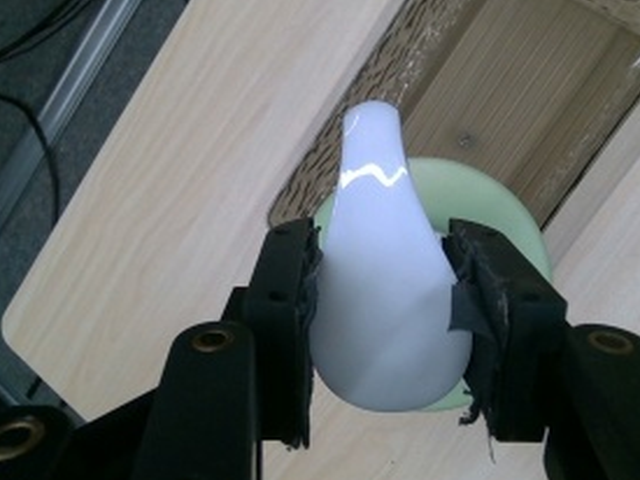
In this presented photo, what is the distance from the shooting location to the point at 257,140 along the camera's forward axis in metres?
0.43

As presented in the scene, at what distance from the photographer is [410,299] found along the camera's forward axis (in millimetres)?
95

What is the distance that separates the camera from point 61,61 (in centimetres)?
121.2

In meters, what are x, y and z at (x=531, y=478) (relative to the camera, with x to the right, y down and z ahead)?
(0.162, 0.182, 0.380)

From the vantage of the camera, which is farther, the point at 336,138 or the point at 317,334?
the point at 336,138

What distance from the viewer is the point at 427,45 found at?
38.4cm

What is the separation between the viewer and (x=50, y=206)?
124.0cm

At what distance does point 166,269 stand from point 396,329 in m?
0.39

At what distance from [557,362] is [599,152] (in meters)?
0.26

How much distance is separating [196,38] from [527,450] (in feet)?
1.42

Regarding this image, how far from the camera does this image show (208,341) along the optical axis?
2.95 inches

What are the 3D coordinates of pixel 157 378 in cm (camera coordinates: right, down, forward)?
(-14.7, 12.6, 46.4)

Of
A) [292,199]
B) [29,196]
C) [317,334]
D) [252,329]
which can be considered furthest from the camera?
[29,196]

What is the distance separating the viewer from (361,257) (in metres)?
0.10

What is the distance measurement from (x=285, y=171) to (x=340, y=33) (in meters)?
0.12

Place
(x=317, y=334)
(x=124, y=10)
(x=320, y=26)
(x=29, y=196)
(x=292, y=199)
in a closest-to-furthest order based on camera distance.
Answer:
(x=317, y=334) < (x=292, y=199) < (x=320, y=26) < (x=124, y=10) < (x=29, y=196)

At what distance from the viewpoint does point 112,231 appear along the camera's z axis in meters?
0.47

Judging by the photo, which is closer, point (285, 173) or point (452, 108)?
point (452, 108)

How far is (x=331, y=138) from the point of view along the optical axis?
356 mm

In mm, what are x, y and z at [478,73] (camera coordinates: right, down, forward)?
(120, -127, 378)

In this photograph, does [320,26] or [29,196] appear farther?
[29,196]

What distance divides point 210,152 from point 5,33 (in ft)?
3.74

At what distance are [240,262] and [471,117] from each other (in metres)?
0.22
